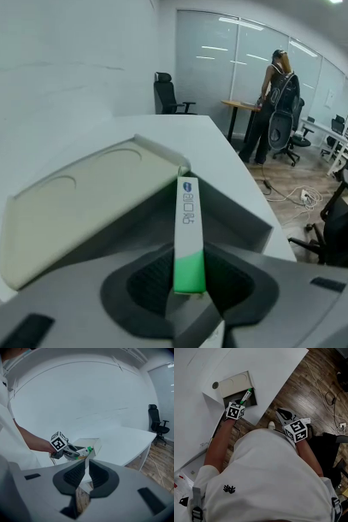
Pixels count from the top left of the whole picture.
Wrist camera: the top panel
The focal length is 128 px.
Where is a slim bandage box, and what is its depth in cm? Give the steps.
Position in the image: (188, 220)
Edges: (174, 235), (202, 235)
Size in pixels = 202 - 174 = 28 px
Real size ≈ 2.2 cm
Distance from the camera = focal length * real size / size in pixels = 128 * 2.2 / 28 = 10.1 cm
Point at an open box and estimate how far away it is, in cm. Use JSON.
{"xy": [84, 211], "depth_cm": 9.9}
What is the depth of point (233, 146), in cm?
205.4
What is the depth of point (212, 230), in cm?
15.8
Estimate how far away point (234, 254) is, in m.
0.076
